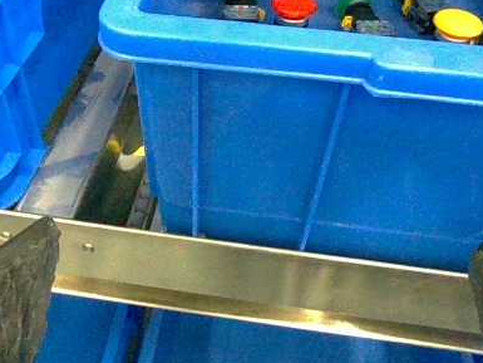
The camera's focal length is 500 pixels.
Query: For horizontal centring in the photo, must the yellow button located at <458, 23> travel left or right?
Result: Left.
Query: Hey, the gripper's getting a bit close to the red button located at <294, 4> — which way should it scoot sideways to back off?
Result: Left.
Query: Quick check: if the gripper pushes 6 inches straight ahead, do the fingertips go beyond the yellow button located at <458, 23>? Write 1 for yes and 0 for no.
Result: 0
